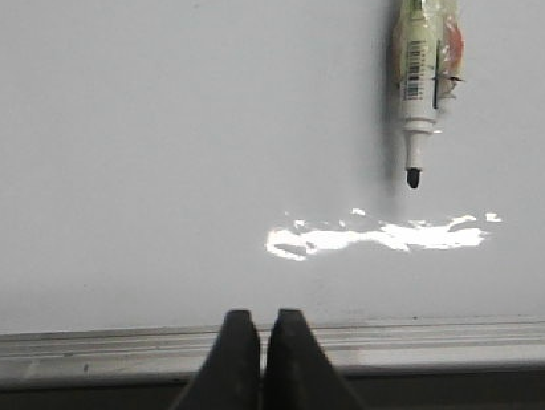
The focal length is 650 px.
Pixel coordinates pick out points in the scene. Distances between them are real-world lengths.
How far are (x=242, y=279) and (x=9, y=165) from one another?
10.6cm

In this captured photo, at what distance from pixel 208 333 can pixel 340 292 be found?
0.056 meters

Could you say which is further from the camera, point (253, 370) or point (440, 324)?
point (440, 324)

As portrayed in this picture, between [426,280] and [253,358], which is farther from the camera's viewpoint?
[426,280]

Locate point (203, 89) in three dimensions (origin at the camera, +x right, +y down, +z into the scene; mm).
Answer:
(-29, -49, 273)

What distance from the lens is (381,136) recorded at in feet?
0.905

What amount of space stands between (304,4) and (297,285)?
0.120 metres

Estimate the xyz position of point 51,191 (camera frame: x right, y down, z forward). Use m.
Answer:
(-0.091, -0.006, 0.268)

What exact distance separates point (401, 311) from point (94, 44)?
169 millimetres

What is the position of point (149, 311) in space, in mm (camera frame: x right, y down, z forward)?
(-50, 43, 268)

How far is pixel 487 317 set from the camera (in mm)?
274

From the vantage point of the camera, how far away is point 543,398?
0.273 meters

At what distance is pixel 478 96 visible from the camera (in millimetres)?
279

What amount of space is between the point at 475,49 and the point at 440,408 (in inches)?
5.91

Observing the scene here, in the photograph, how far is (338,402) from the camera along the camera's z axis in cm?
8.5

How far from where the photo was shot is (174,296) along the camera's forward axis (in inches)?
10.59

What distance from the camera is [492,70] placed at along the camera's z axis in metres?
0.280

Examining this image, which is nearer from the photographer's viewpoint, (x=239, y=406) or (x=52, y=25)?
(x=239, y=406)

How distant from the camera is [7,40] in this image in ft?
0.887

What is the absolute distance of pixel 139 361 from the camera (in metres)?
0.262

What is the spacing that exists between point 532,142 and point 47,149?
203 millimetres
